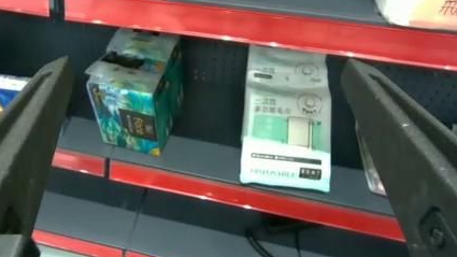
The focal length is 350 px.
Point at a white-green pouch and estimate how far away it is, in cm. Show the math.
Position in the image: (287, 113)
Endpoints: (244, 115), (330, 122)
Size in pixels = √((330 − 244)² + (122 − 115)²) = 86 px
Real size ≈ 16.5 cm
Distance = focal length × real size ÷ size in pixels = 350 × 16.5 ÷ 86 = 67.2 cm
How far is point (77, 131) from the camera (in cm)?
75.0
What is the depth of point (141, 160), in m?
0.70
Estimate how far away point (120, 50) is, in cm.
67.9
